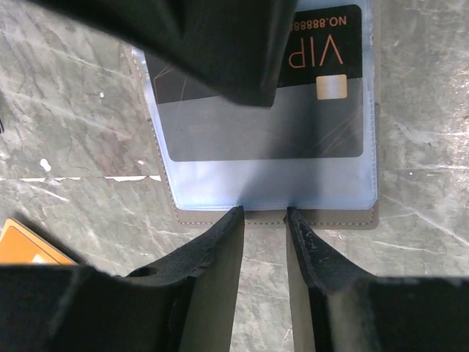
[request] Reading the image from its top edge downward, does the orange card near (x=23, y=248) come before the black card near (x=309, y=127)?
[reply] no
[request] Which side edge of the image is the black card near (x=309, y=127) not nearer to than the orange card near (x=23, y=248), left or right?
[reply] left
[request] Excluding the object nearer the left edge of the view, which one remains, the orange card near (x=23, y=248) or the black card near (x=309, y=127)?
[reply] the black card
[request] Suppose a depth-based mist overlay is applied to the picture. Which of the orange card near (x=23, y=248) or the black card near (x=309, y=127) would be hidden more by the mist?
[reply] the orange card
